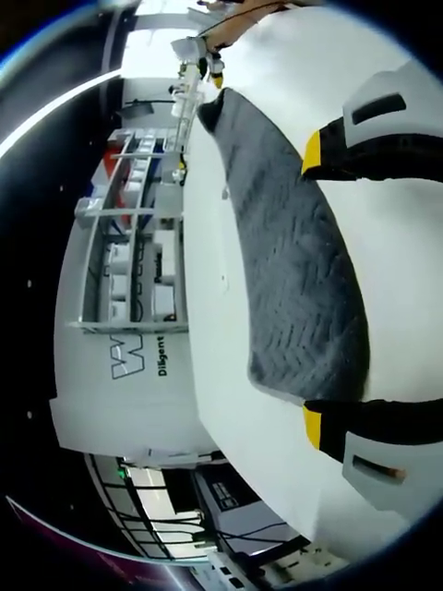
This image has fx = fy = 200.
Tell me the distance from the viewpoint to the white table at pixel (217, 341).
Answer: 48 cm.
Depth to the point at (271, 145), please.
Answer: 20 cm.
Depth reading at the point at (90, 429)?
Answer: 162 cm.
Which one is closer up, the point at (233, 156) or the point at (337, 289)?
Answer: The point at (337, 289).
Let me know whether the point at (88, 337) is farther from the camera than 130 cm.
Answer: Yes.
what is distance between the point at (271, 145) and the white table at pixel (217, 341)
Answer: 43 cm.
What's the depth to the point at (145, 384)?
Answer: 217 cm.
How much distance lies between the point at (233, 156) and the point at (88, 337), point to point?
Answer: 275 cm.
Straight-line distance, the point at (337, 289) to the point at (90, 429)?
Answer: 292 cm.
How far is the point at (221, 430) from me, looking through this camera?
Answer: 46 cm.
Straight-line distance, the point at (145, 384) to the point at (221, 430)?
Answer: 212 cm.
